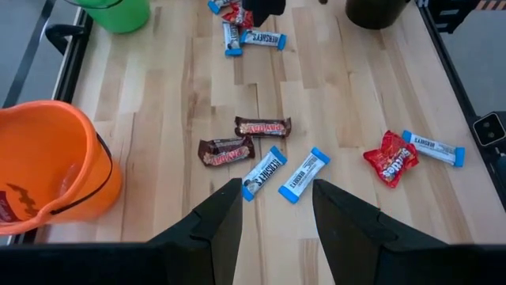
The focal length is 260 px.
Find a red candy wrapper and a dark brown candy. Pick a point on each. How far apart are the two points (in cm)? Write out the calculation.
Red candy wrapper: pixel (392, 159), depth ~ 40.0 cm
Dark brown candy: pixel (220, 151), depth ~ 41.9 cm
Offset across the image ~ 27.3 cm
Depth offset = 41.9 - 40.0 = 1.9 cm
Distance = sqrt(offset across the image**2 + depth offset**2) = sqrt(27.3**2 + 1.9**2) = 27.4 cm
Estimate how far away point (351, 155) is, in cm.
42.7
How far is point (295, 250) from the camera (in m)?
0.37
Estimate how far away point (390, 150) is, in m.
0.41
